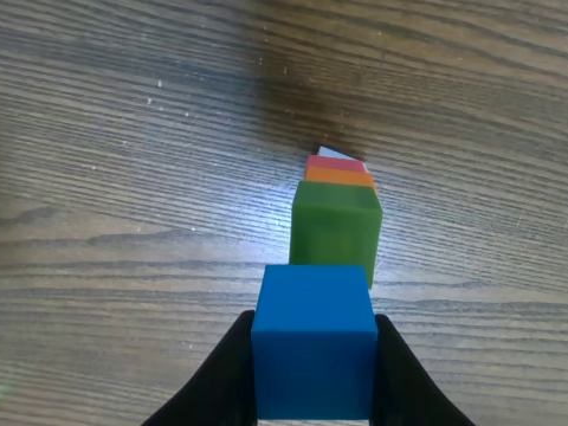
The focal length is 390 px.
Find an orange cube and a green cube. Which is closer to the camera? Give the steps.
Orange cube: at (340, 175), depth ≈ 14.3 cm
Green cube: at (336, 232), depth ≈ 11.3 cm
Comparison: 11.3 < 14.3
Closer to the camera: green cube
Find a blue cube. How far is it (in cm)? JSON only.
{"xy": [314, 354], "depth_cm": 7.8}
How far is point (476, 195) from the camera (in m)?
0.21
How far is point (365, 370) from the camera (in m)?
0.07
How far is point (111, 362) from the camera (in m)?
0.26
